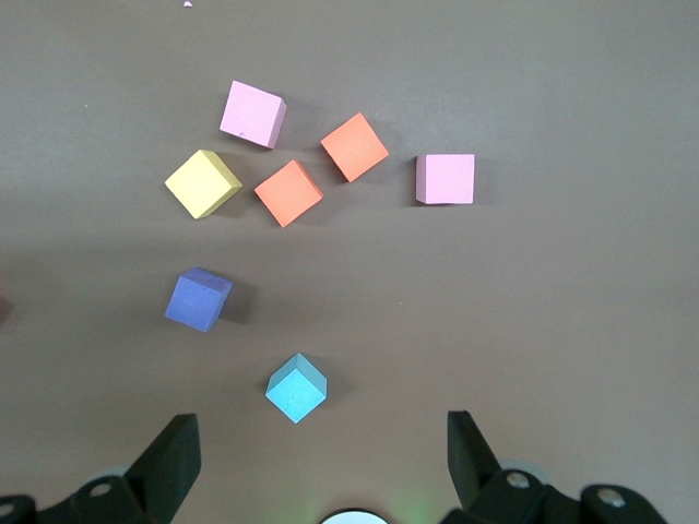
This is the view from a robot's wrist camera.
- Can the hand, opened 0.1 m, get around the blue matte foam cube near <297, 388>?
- Yes.
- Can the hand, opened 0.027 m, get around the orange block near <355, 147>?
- No.
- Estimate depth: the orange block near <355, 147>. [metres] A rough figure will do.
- 0.52 m.
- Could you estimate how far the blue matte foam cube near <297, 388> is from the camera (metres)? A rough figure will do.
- 0.58 m.
